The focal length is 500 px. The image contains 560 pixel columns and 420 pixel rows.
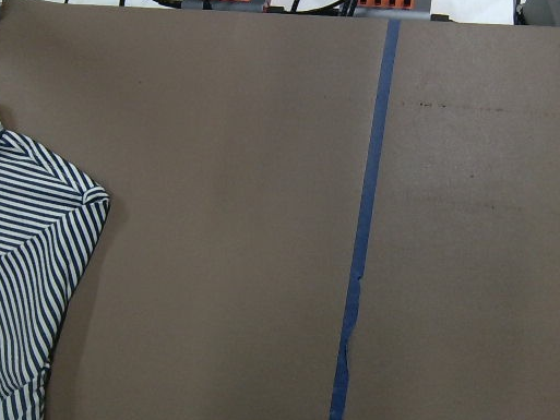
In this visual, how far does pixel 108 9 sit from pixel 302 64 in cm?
20.1

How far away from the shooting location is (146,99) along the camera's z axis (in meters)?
0.453

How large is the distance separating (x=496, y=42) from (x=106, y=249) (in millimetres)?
364

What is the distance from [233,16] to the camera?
18.10 inches

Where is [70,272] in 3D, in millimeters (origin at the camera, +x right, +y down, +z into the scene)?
(-171, 51, 419)

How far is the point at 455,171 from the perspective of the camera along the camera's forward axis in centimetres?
38.6

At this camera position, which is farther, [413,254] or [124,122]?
[124,122]

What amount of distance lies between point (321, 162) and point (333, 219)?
0.163ft

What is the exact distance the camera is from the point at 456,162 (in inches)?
15.29

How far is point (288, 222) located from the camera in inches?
15.71

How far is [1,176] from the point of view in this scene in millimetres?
453

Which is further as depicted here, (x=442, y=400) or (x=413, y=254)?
(x=413, y=254)

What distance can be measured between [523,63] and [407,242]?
176mm

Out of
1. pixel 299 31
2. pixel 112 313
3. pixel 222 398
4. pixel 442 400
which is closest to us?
pixel 442 400

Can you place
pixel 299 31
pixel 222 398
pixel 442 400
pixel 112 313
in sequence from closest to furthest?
pixel 442 400 → pixel 222 398 → pixel 112 313 → pixel 299 31

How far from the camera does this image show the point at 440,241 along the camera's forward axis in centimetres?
37.4

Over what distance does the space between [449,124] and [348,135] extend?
0.080 metres

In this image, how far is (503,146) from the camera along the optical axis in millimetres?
385

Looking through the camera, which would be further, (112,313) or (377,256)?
(112,313)

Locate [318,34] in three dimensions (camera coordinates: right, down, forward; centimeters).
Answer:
(3.3, -15.3, 44.0)

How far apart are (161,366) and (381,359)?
16.5cm

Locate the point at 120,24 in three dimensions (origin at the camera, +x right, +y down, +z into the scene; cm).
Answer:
(-14.9, -17.4, 47.9)

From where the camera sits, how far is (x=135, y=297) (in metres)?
0.406
